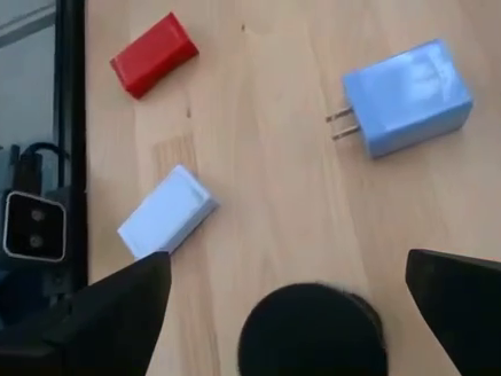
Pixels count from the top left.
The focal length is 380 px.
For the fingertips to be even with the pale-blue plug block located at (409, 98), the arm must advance 108 millimeters.
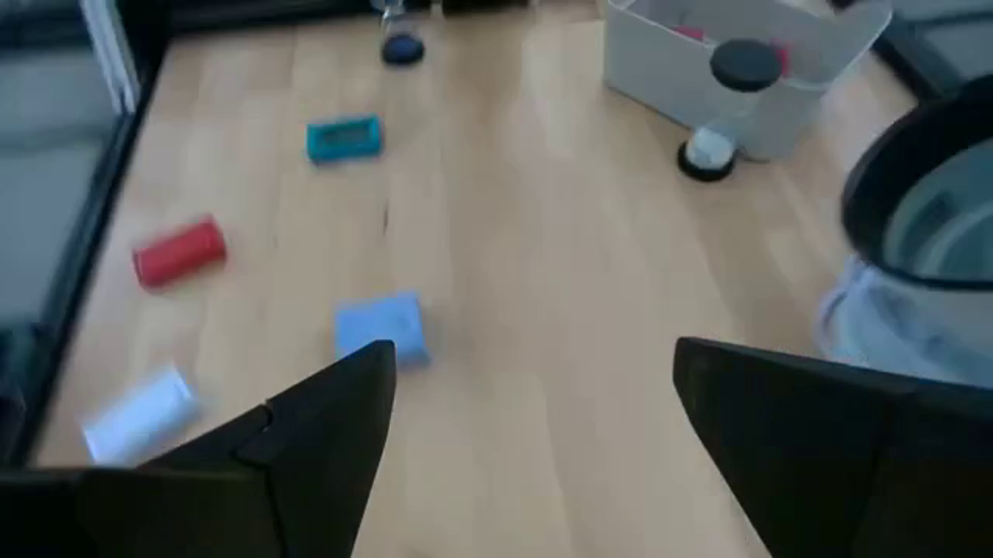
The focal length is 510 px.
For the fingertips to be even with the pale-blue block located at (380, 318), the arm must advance 205 millimeters.
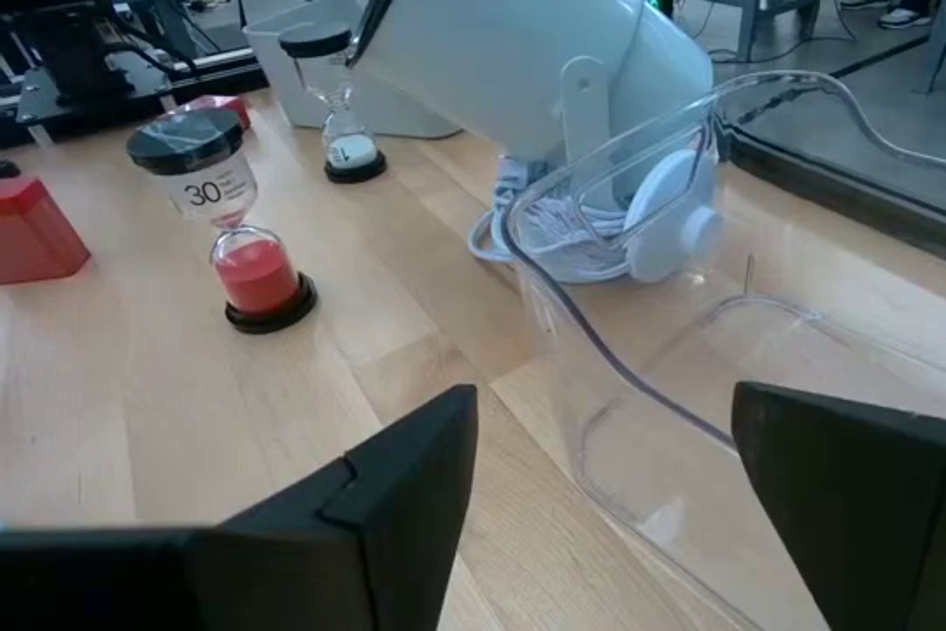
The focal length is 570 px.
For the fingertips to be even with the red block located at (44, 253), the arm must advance 232 millimeters.
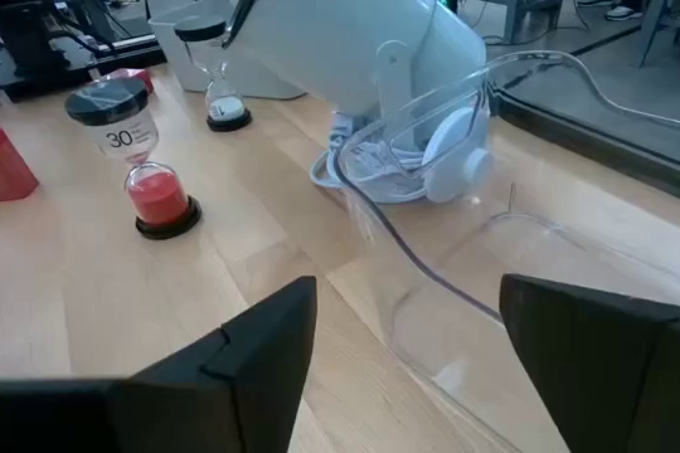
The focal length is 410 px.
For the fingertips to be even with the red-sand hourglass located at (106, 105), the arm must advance 150 millimeters.
